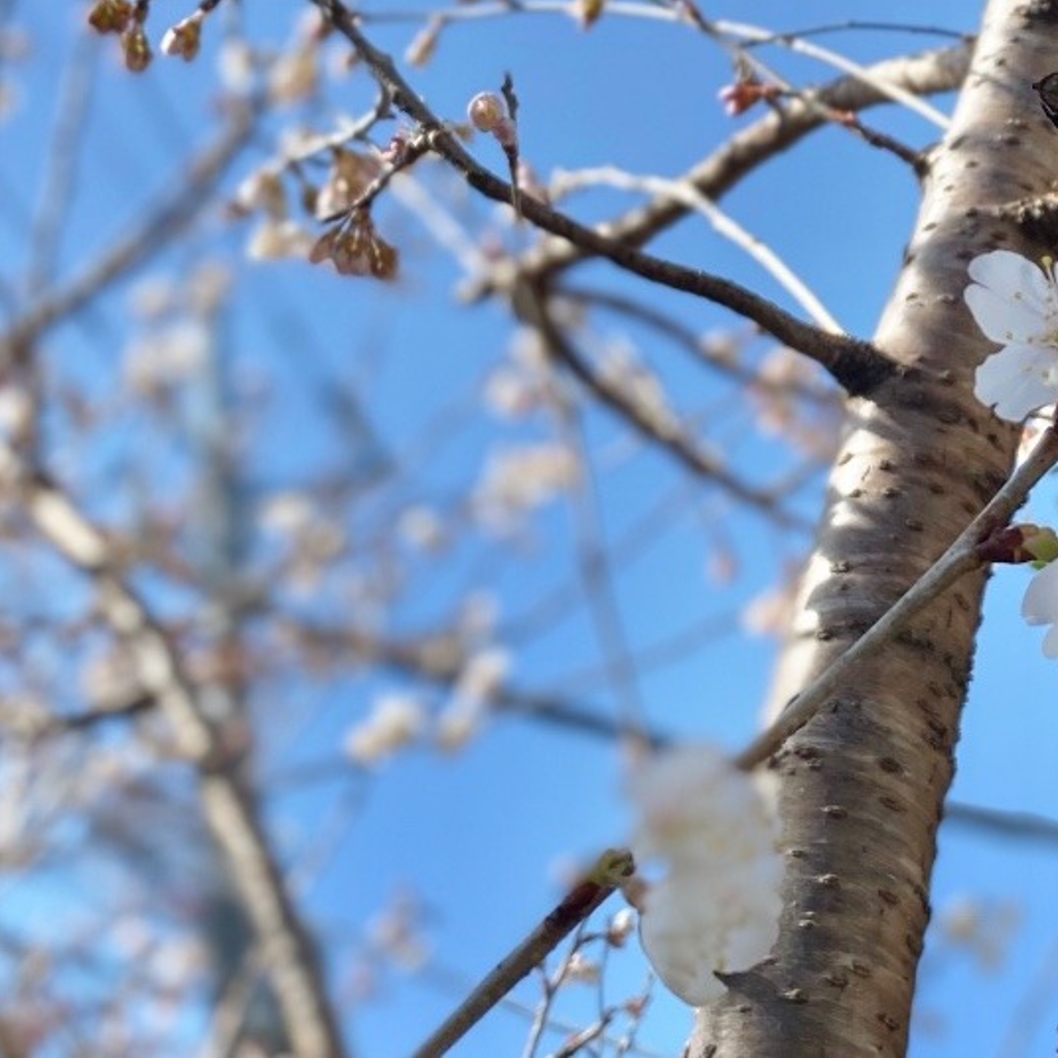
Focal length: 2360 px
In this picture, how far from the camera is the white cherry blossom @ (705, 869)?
~354 millimetres
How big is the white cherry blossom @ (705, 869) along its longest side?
~39 millimetres
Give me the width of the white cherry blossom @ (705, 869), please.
~21 millimetres
